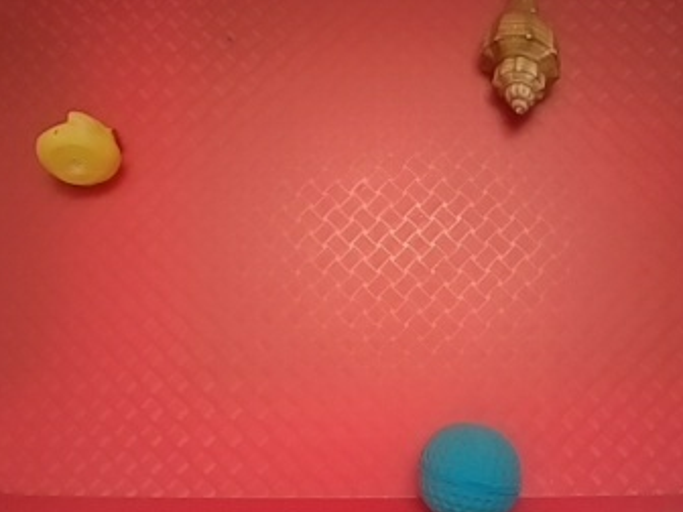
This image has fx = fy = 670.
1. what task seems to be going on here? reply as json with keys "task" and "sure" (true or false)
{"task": "possibly picking up or sorting small objects", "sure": false}
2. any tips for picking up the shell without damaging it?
grip gently around the wide middle
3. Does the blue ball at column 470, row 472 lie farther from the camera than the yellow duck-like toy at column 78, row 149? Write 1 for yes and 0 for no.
0
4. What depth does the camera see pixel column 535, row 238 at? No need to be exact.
Roughly 12 inches from the viewpoint.
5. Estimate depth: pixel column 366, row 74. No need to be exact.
Looks like 13 inches.
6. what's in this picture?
a red woven-textured surface with a small yellow toy-like object, a tan spiral seashell and a blue ball spread out on it.
